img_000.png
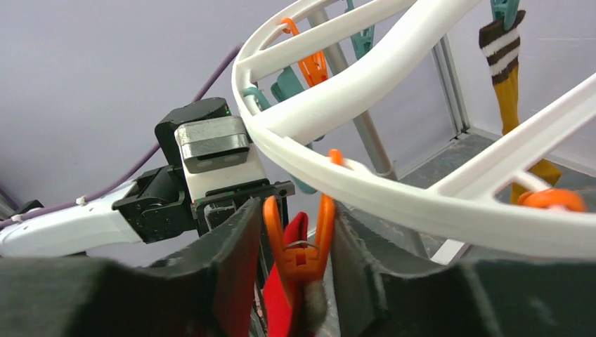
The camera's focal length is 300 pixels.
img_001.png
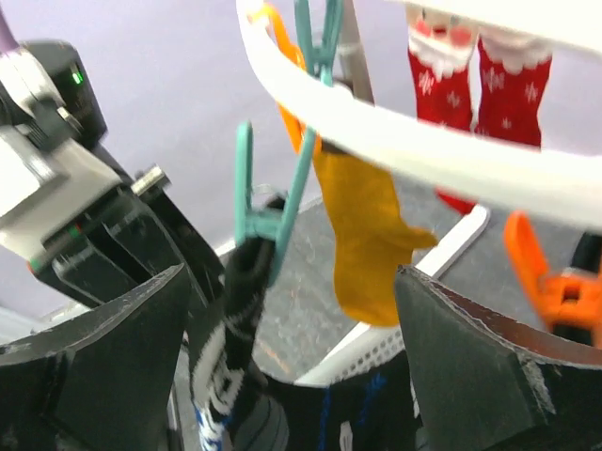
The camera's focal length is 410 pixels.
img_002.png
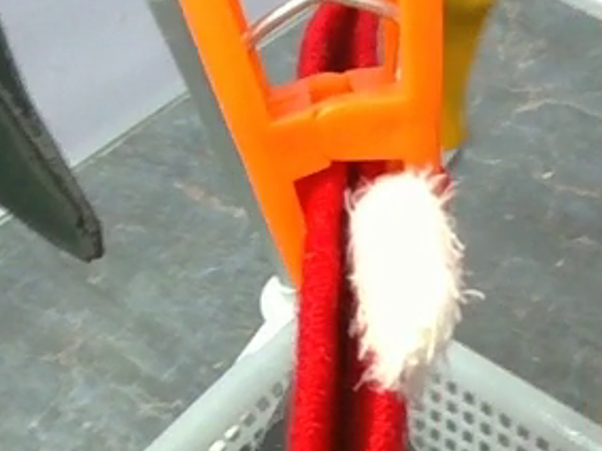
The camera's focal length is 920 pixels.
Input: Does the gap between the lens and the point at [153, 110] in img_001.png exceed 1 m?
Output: No.
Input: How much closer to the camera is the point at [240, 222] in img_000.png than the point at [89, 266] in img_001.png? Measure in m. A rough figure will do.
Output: 0.09 m.
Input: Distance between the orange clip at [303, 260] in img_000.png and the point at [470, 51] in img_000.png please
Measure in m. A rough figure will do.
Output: 0.73 m.
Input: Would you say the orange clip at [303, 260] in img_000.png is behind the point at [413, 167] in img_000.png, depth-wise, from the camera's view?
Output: No.
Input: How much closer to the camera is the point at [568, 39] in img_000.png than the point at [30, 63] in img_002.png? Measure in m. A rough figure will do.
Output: 0.32 m.
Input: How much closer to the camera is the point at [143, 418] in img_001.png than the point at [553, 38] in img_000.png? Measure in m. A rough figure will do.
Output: 0.40 m.
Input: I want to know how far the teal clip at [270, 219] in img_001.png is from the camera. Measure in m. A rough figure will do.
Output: 0.14 m.
